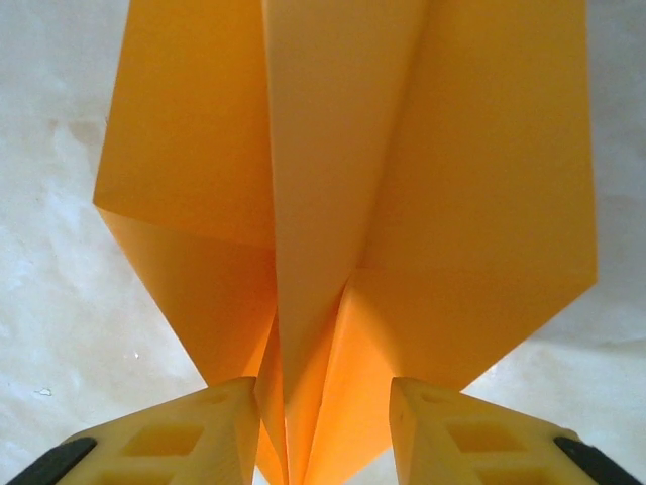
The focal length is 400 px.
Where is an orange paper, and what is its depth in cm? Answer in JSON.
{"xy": [344, 187], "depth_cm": 8.2}
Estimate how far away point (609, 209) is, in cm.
9.4
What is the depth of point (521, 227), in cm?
7.5
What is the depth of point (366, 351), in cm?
10.1
